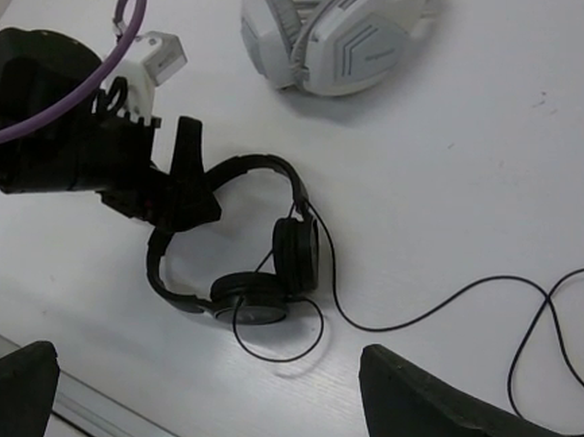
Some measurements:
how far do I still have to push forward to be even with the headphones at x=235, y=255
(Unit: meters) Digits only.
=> 0.280
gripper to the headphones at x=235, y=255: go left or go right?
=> right
